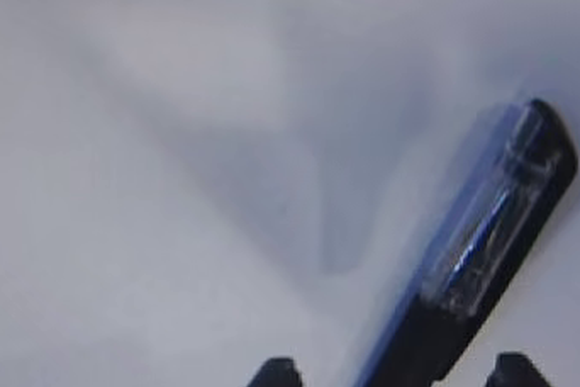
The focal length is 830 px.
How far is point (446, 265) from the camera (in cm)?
13.9
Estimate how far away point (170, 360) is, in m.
0.15
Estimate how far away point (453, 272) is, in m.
0.14
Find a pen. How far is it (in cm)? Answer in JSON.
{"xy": [480, 246], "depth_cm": 13.6}
